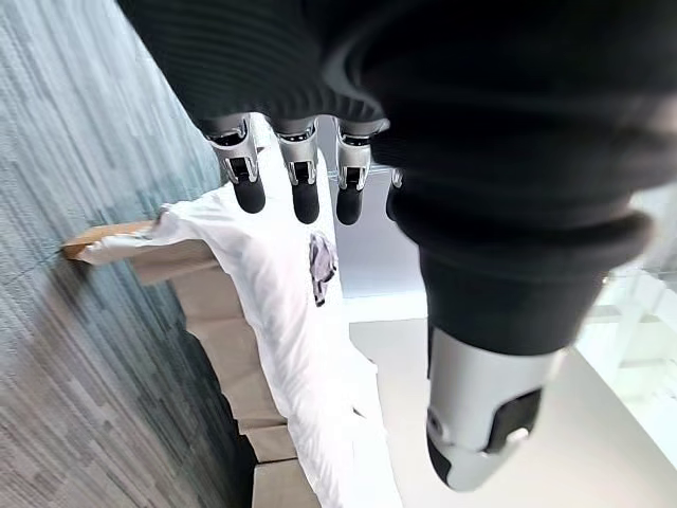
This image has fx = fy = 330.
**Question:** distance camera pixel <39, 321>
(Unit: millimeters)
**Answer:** 612 mm

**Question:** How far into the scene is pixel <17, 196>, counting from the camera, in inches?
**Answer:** 23.0 in

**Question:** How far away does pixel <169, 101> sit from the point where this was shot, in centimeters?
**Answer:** 103.4 cm

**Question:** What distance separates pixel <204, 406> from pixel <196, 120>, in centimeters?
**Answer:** 118.4 cm

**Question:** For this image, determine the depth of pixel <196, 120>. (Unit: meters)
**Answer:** 0.101 m

